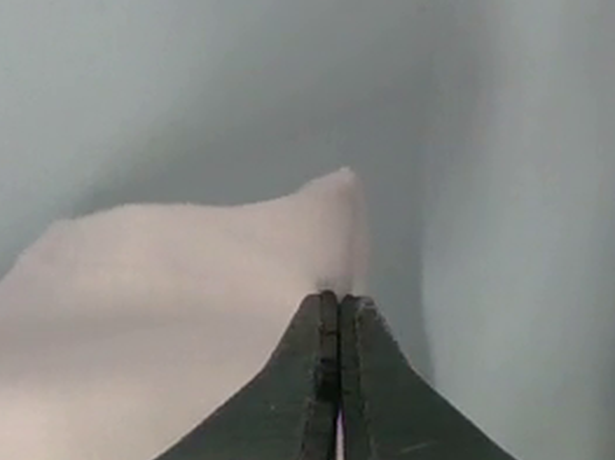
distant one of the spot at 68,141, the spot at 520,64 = The spot at 68,141.
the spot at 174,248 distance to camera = 30.0 centimeters.
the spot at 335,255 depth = 29.2 centimeters.
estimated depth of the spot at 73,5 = 31.1 centimeters.
